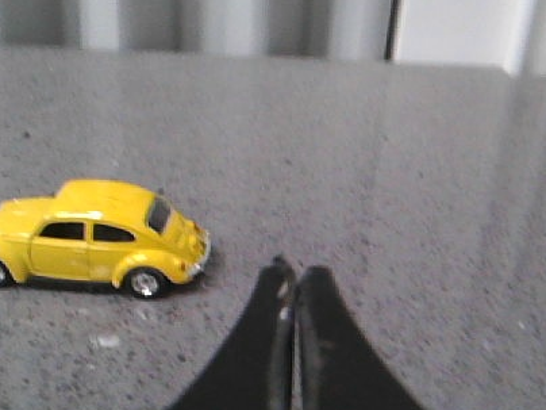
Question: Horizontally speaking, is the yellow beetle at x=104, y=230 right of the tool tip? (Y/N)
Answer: N

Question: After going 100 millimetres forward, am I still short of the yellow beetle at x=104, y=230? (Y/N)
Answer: Y

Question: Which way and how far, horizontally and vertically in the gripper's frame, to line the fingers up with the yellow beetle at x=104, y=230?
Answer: left 84 millimetres and down 75 millimetres

